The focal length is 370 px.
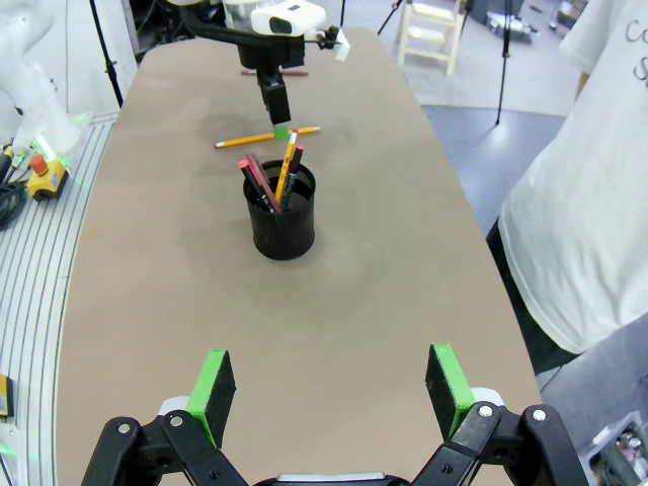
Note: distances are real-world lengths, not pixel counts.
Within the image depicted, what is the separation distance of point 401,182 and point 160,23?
10.630 feet

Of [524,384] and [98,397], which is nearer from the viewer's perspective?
[98,397]

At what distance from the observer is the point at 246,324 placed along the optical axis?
0.42 metres

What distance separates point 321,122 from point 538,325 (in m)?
0.53

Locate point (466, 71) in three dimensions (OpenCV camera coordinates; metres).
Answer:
(1.128, -1.456, 2.498)

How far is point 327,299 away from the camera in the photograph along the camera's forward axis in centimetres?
44.5

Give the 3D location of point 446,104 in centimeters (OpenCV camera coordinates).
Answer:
(81.9, -100.8, 222.0)

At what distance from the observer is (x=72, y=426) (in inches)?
13.25

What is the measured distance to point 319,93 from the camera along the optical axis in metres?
0.67

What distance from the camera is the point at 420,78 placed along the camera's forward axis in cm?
237.2

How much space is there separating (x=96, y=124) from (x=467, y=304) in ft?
3.22

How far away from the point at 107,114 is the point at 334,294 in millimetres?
855

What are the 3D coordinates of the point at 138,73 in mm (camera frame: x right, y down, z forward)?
(-440, -435, 724)

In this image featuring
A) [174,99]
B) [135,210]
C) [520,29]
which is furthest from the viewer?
[520,29]

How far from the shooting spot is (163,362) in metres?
0.39

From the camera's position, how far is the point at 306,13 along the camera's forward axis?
0.39 m

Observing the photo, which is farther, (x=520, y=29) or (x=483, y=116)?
(x=520, y=29)

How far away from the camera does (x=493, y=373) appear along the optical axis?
398mm

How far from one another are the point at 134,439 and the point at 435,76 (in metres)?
2.84

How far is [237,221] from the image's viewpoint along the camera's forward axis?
0.50m

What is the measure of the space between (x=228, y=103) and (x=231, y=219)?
0.929ft

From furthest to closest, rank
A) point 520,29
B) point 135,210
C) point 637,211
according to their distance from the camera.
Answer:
point 520,29
point 135,210
point 637,211

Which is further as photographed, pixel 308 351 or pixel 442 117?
pixel 442 117
